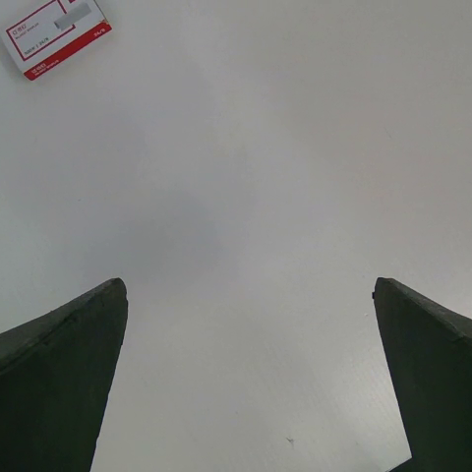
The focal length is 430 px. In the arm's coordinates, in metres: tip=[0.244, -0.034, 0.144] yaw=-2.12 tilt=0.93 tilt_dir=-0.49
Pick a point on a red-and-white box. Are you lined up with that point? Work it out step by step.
Red-and-white box: at (66, 24)
Where the gripper would land if it went straight down: (269, 275)
Gap right in the picture ≈ -0.137 m
Gap up in the picture ≈ 0.170 m
Picture right, in the arm's axes = (cos(yaw), sin(yaw)) = (cos(-2.12), sin(-2.12)) = (-0.522, -0.853)
Picture up, in the arm's axes = (-sin(yaw), cos(yaw)) = (0.853, -0.522)
Move = gap right × picture right + gap up × picture up = -0.137 × (-0.522, -0.853) + 0.170 × (0.853, -0.522) = (0.217, 0.028) m
Target = tip + move = (0.244, -0.034) + (0.217, 0.028) = (0.461, -0.006) m
Distance to move = √(0.217² + 0.028²) = 0.219 m
Lined up (within 0.02 m)? 0.219 ≥ 0.02, so no
